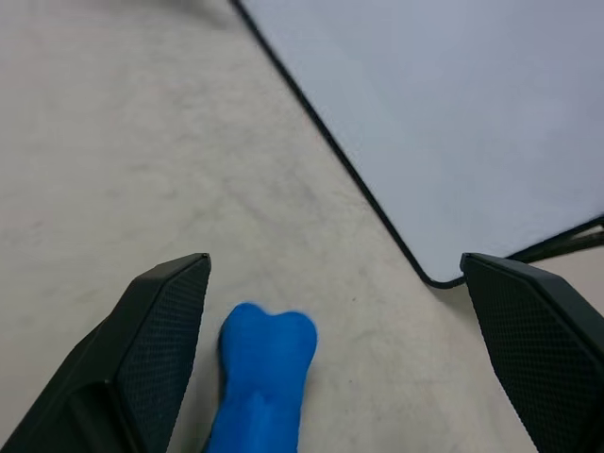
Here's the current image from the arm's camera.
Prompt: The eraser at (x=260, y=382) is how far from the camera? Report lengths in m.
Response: I'd say 0.115 m.

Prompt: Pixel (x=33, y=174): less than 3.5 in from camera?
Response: Nope

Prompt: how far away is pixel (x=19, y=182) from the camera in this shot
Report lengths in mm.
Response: It's about 124 mm away.

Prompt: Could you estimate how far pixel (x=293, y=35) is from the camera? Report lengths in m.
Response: The depth is 0.216 m.

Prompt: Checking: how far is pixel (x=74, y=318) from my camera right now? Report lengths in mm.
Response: Approximately 113 mm.

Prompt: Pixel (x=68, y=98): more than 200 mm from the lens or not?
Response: Nope

